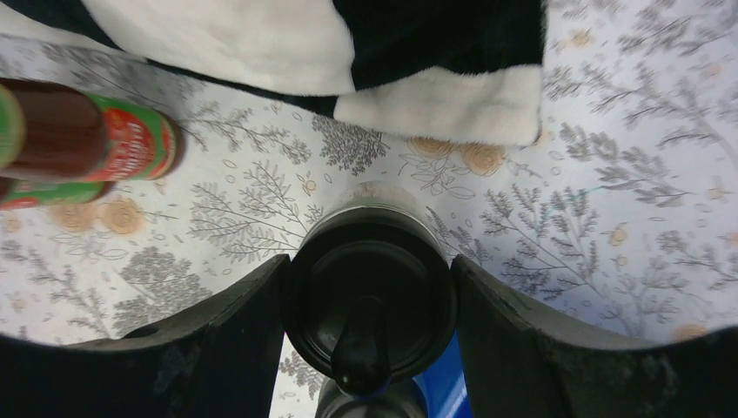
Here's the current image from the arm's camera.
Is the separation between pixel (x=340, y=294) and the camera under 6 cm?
no
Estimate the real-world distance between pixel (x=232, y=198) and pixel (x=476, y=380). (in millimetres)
234 mm
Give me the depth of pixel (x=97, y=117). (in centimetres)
19.9 cm
